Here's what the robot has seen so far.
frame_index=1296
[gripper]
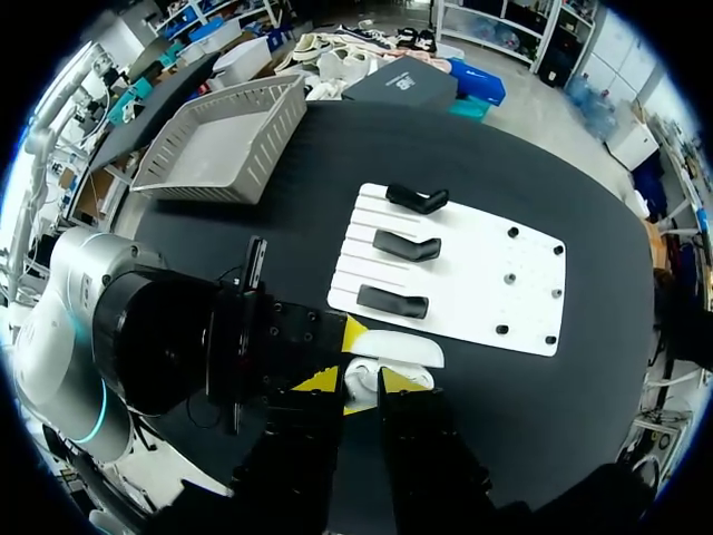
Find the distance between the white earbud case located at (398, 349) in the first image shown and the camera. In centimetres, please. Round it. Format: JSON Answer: {"value_cm": 11}
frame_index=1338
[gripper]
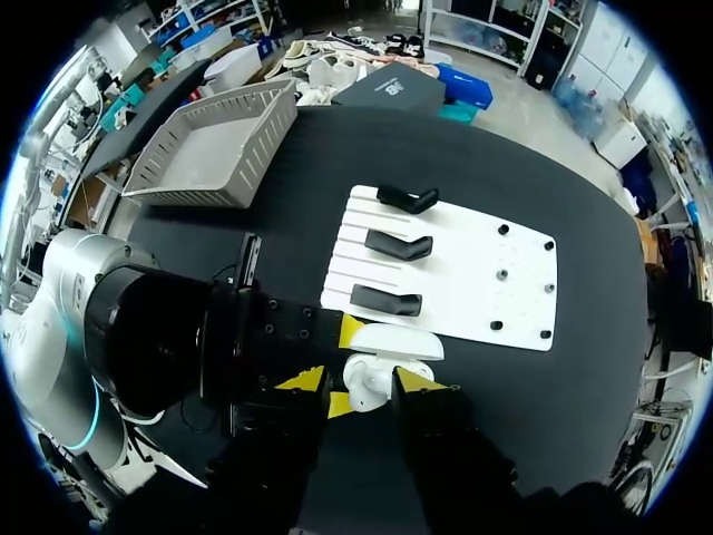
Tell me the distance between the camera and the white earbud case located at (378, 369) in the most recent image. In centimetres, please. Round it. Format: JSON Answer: {"value_cm": 12}
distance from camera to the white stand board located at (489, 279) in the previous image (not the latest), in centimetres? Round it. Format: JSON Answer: {"value_cm": 24}
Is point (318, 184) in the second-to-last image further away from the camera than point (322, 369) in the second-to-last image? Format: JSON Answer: {"value": true}
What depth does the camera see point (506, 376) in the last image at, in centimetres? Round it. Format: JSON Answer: {"value_cm": 23}
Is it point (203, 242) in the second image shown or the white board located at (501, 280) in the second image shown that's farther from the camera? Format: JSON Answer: {"value": "point (203, 242) in the second image shown"}
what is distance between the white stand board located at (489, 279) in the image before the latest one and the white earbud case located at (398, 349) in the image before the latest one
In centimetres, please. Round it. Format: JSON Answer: {"value_cm": 19}
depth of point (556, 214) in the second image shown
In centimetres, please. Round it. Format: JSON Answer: {"value_cm": 27}
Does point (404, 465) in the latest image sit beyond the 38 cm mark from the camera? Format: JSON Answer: {"value": false}
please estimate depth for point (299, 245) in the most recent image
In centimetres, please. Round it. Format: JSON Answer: {"value_cm": 28}
